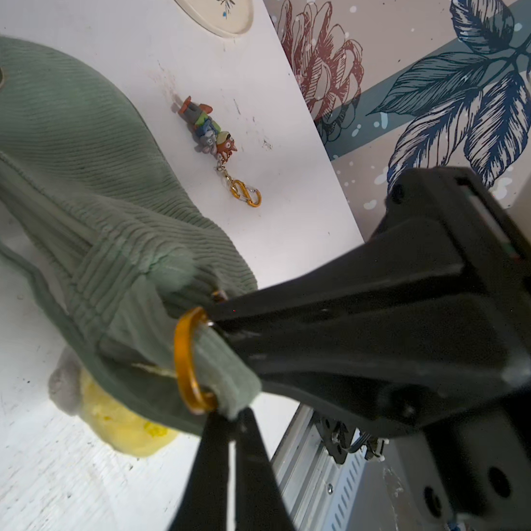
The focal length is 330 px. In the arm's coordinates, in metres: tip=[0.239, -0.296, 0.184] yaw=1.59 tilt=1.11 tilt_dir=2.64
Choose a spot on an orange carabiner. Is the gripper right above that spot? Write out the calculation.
Orange carabiner: at (188, 361)
Where the gripper would land: (41, 403)
Offset right in the image ≈ -0.022 m (measured in the arm's xy plane; from this camera angle, the point appears right of the landing spot)
Offset up in the image ≈ 0.013 m
Image right, in the arm's axes = (cos(yaw), sin(yaw)) = (cos(1.59), sin(1.59)) = (-0.019, 1.000)
Image up, in the arm's axes = (-sin(yaw), cos(yaw)) = (-1.000, -0.019)
Move = offset right × image right + offset up × image up = -0.022 × (-0.019, 1.000) + 0.013 × (-1.000, -0.019) = (-0.013, -0.022) m
New position = tip + move = (0.239, -0.296) + (-0.013, -0.022) = (0.226, -0.318) m
Distance to move = √((-0.013)² + (-0.022)²) = 0.026 m
Lined up (within 0.02 m)? 0.026 ≥ 0.02, so no
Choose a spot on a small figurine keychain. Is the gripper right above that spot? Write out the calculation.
Small figurine keychain: at (209, 132)
Where the gripper would land: (41, 403)
Offset right in the image ≈ 0.110 m
Offset up in the image ≈ 0.257 m
Image right, in the arm's axes = (cos(yaw), sin(yaw)) = (cos(1.59), sin(1.59)) = (-0.019, 1.000)
Image up, in the arm's axes = (-sin(yaw), cos(yaw)) = (-1.000, -0.019)
Move = offset right × image right + offset up × image up = 0.110 × (-0.019, 1.000) + 0.257 × (-1.000, -0.019) = (-0.259, 0.105) m
New position = tip + move = (0.239, -0.296) + (-0.259, 0.105) = (-0.020, -0.191) m
Distance to move = √((-0.259)² + 0.105²) = 0.279 m
Lined up (within 0.02 m)? 0.279 ≥ 0.02, so no
